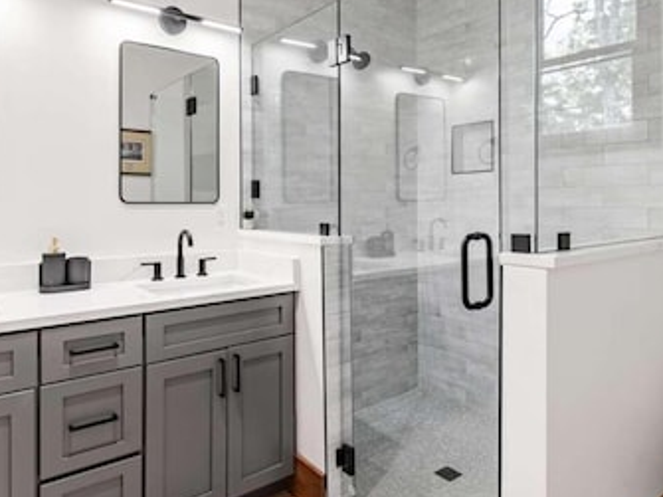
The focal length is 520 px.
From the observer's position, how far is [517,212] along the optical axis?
1.77 metres

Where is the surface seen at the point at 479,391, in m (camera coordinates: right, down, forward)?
(0.72, 0.68, 2.57)

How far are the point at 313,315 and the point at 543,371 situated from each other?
105cm

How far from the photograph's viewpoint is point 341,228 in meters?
2.31

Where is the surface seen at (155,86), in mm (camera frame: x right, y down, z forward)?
(-845, -787, 2479)

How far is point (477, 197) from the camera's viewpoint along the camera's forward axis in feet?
7.65

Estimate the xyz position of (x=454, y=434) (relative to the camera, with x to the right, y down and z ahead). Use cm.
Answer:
(63, 94, 273)

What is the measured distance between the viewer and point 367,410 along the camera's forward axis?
8.51 feet

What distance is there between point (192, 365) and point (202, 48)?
1586 mm

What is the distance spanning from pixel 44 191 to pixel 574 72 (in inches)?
85.4

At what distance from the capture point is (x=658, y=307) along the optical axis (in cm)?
196

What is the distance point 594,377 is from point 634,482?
1.76ft

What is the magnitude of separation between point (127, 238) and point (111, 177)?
0.95ft

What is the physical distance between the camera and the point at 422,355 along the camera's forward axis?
291 centimetres

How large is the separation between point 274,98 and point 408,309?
4.31 feet

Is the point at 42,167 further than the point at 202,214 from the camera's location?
No

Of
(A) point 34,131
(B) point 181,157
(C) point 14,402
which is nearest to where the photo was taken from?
(C) point 14,402

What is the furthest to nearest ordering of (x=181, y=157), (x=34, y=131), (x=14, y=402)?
(x=181, y=157) > (x=34, y=131) > (x=14, y=402)

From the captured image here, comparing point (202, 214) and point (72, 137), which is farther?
point (202, 214)

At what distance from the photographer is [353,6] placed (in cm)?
238

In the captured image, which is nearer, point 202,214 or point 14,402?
point 14,402

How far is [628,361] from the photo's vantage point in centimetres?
179

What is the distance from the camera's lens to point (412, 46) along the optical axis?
2369 millimetres
